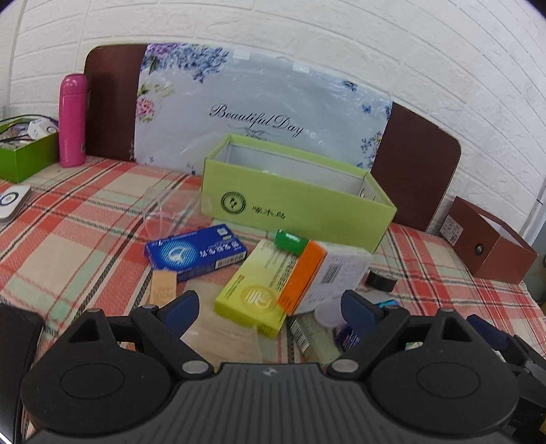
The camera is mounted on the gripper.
What's the depth to the point at [364, 359]? Tell me briefly. Somewhere near 6.2cm.
Check if the point at [442, 164] is closer to camera than the point at [98, 304]. No.
How far would I have to move to get from the point at [442, 164] to the point at [460, 209] in a straight line? Tell me briefly. Roughly 12.4cm in a straight line.
How far does the point at [105, 77] lie from the point of view of this shot? Answer in a sentence. The point at [105, 77] sits about 37.2cm away.
Next, the distance between the point at [322, 357] and the point at [98, 304]. Answer in a sentence. I'd say 21.5cm.
